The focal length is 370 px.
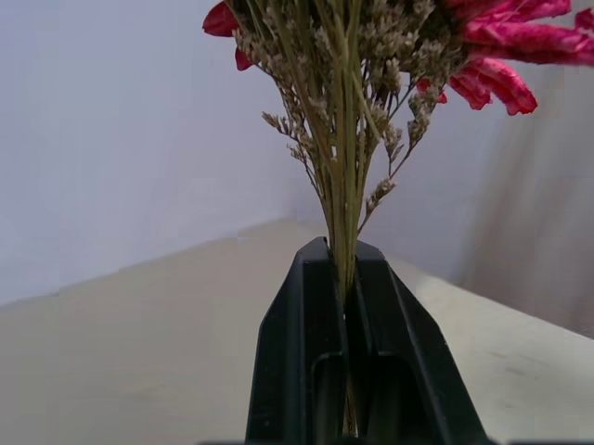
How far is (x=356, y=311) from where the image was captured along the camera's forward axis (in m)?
0.069

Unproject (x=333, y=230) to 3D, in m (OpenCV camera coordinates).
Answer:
(0.008, 0.001, 0.081)

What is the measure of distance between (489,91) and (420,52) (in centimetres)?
3.8

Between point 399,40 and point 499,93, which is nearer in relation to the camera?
point 399,40

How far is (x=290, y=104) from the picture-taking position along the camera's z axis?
3.31 inches

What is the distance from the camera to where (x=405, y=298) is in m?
0.070

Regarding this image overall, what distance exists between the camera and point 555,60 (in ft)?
0.274

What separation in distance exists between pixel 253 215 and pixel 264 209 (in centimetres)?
3.5

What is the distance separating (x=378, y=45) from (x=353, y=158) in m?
0.024

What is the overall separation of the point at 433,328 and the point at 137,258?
63.8cm

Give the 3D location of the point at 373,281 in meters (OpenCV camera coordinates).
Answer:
(0.015, 0.011, 0.073)

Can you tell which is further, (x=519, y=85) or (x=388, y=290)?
(x=519, y=85)

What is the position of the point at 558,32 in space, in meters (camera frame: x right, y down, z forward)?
(0.057, -0.042, 0.079)

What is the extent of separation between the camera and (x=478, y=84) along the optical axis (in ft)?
0.353

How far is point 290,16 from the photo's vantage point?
0.253 ft

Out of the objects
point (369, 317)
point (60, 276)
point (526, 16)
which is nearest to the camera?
point (369, 317)

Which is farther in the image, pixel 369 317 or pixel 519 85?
pixel 519 85

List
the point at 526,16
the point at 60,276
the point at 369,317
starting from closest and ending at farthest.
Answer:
1. the point at 369,317
2. the point at 526,16
3. the point at 60,276

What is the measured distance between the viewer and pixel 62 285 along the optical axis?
540mm

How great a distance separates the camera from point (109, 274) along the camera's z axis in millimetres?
598

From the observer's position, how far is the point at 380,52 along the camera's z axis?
0.076 metres
